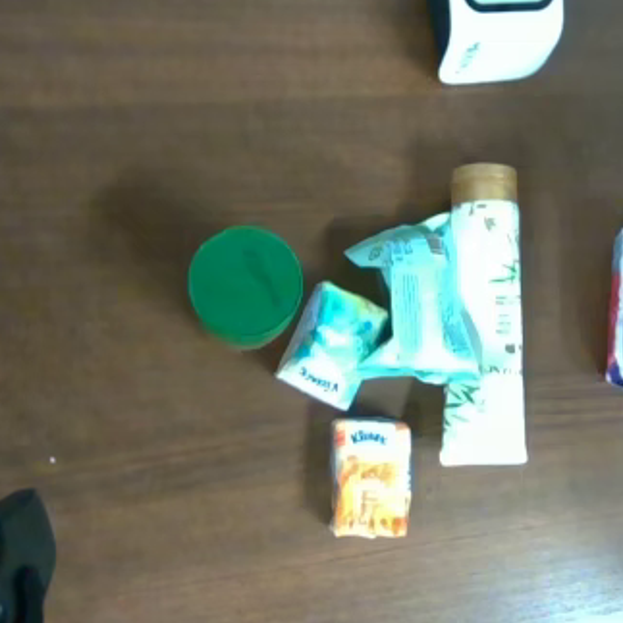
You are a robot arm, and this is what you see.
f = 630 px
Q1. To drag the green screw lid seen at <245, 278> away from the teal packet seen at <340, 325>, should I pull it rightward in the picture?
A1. No

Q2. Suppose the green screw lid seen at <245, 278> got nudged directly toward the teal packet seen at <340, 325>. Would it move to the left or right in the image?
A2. Right

